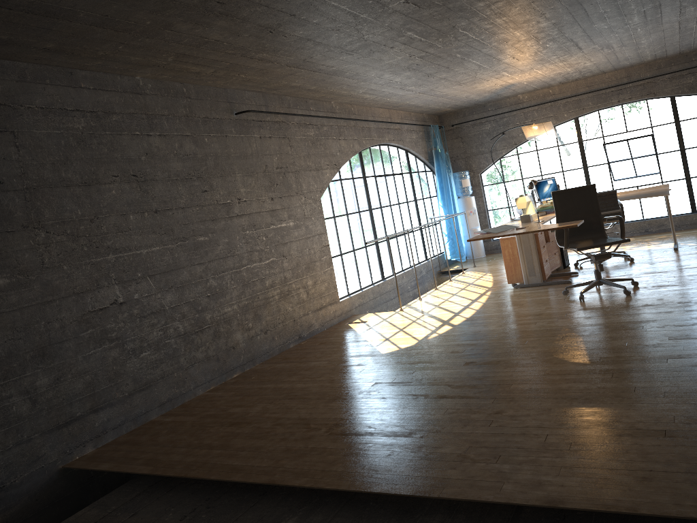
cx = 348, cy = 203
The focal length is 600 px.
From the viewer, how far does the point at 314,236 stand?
644 cm

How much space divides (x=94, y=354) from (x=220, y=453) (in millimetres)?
1189

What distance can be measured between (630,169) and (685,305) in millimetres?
17647

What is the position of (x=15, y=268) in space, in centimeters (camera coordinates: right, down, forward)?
(-198, 39, 359)

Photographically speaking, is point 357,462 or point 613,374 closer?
point 357,462

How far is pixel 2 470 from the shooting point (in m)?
3.33

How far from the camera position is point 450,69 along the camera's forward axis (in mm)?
6619

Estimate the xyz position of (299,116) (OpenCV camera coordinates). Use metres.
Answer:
(-0.51, -0.92, 6.34)

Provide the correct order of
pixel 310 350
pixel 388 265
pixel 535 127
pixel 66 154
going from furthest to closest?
pixel 388 265 > pixel 535 127 > pixel 310 350 > pixel 66 154

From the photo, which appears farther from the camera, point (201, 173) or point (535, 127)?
point (535, 127)

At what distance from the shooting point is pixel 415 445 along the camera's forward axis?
298 centimetres

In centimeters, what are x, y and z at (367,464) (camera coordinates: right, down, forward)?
(9, 125, 287)

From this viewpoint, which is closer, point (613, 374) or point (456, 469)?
point (456, 469)

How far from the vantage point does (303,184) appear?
21.1 ft

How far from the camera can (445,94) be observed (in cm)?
830

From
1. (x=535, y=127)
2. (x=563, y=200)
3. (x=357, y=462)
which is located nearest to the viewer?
(x=357, y=462)

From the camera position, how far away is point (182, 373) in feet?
15.0

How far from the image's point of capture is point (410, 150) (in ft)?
30.2

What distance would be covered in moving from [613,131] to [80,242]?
69.5ft

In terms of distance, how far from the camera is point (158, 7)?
11.0 feet

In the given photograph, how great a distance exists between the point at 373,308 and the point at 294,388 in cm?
303

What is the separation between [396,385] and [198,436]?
1.30 meters

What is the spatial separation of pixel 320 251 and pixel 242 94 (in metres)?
1.87
